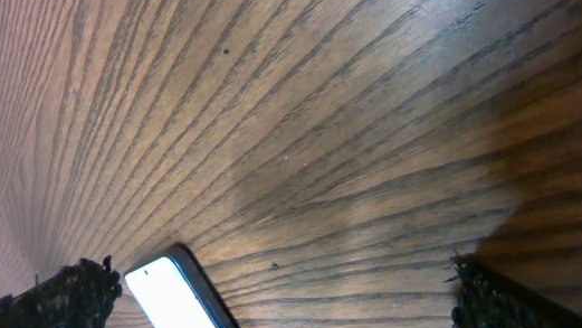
Relative to the camera, point (146, 74) sits at a depth of 14.5 cm.
Judging by eye, point (211, 86) is 12.6 cm from the camera.
Along the camera's viewing axis, point (437, 203) is 9.6 cm out.
Between point (53, 209) and point (483, 119), the one that comes first in depth is point (483, 119).
Of point (63, 133) and point (470, 193), the camera is farther from point (63, 133).
